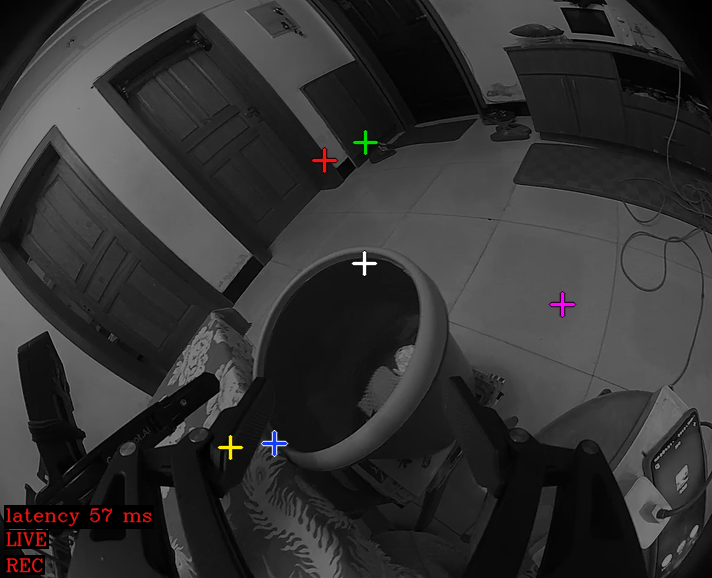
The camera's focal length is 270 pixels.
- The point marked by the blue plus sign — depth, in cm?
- Looks like 21.8 centimetres.
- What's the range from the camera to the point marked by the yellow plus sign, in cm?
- Maybe 7.0 centimetres.
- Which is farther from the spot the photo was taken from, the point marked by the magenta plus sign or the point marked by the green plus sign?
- The point marked by the green plus sign is the farther one.
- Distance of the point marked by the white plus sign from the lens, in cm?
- Roughly 32.2 centimetres.
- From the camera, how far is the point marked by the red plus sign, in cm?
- That's 197.6 centimetres.
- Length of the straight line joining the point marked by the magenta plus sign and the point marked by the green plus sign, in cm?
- Approximately 217.0 centimetres.
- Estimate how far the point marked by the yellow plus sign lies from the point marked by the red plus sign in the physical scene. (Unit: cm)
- Roughly 229.1 centimetres.
